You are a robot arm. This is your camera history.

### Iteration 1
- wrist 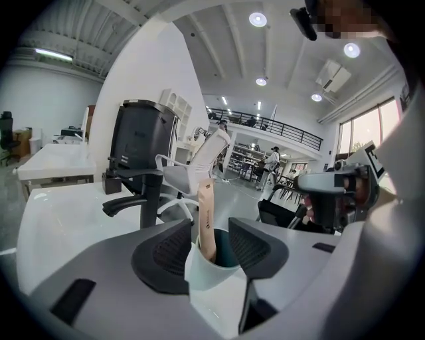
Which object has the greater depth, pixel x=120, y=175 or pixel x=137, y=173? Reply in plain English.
pixel x=137, y=173
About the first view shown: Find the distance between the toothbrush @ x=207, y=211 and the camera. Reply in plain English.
5.0 in or so.

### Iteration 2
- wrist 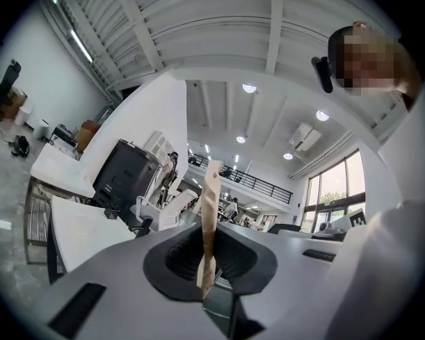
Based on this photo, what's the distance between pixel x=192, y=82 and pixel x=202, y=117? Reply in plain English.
I get 99.4 in.
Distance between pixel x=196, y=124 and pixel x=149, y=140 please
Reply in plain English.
It's about 228.9 in.
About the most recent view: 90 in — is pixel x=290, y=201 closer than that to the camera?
Nope
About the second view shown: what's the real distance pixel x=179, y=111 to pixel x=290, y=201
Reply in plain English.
They're about 290.8 in apart.
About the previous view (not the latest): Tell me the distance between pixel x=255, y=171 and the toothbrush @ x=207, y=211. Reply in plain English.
Around 184.1 in, point to point.
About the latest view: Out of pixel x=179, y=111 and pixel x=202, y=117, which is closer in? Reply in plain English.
Pixel x=179, y=111, I think.
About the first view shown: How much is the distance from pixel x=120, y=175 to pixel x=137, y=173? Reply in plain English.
Roughly 1.1 in.
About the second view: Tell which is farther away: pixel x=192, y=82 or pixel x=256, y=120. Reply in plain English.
I think pixel x=256, y=120.
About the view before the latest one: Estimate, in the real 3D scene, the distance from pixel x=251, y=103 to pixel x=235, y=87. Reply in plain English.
Roughly 56.4 in in a straight line.
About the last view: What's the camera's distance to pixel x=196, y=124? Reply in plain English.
296.6 in.
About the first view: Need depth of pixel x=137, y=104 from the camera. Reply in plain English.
28.1 in or so.
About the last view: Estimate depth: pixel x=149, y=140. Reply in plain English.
94.8 in from the camera.
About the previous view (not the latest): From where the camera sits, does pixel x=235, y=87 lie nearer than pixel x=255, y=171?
Nope
